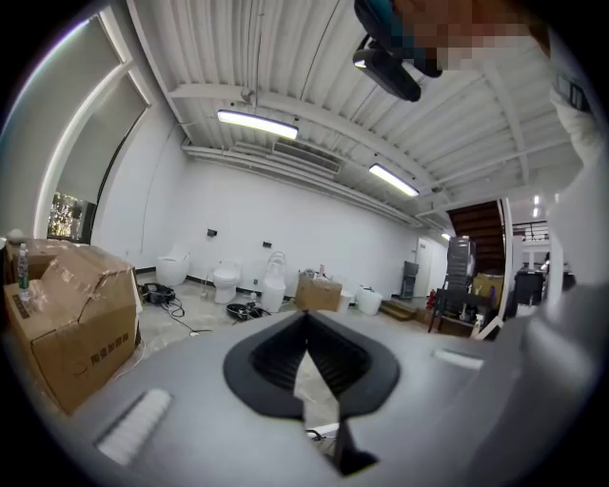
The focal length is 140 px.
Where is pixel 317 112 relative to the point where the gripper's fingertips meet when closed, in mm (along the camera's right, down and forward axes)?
(108, -1670, 1316)

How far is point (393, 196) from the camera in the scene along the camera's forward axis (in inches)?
123.64

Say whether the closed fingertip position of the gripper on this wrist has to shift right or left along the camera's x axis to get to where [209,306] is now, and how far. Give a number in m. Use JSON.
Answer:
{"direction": "left", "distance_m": 1.367}

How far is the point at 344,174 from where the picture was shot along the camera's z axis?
2.859 m

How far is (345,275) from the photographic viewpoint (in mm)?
3195

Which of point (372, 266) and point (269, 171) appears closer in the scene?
point (269, 171)

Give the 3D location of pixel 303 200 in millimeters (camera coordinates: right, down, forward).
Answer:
(-106, -895, 2996)

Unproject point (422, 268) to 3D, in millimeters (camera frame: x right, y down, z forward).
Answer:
(3914, 919, 4073)

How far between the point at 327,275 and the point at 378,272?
1451mm

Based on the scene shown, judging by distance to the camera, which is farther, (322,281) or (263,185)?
(263,185)

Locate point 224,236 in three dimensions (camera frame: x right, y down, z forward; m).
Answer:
(-1.617, -0.106, 2.528)

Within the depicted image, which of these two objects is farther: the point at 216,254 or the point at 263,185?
the point at 263,185

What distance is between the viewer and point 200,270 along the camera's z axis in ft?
7.755

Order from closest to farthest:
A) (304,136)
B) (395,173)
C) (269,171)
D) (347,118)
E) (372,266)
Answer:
(347,118)
(304,136)
(395,173)
(269,171)
(372,266)

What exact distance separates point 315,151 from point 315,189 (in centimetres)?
84.6

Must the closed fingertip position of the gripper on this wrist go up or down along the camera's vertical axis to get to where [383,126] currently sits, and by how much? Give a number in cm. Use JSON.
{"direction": "up", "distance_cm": 161.7}

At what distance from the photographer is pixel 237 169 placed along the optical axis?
8.663 ft

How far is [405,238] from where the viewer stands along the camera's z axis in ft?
12.656

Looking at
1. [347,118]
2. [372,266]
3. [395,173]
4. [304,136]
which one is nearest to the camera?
[347,118]

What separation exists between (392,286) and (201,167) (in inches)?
219.82

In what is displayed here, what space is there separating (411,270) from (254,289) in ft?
13.932

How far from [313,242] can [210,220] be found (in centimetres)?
212.9

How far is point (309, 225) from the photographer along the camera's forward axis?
300.6 cm

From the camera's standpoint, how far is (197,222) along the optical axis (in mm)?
2381

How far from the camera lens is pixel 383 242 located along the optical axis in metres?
3.557

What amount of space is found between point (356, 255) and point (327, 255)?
745 millimetres

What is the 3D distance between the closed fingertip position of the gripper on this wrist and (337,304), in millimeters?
2412
